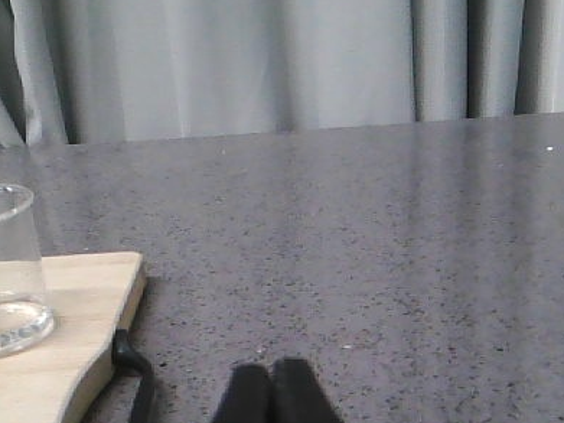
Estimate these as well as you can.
In camera coordinates, the black handle at pixel (142, 420) has a depth of 26.5 cm.
When the spot at (91, 98) and the spot at (521, 272) are compared by distance to the camera, the closer is the spot at (521, 272).
As for the spot at (449, 205) and the spot at (315, 357), the farther away is the spot at (449, 205).
Seen from the camera, the spot at (140, 127) lies at a depth of 72.5 cm.
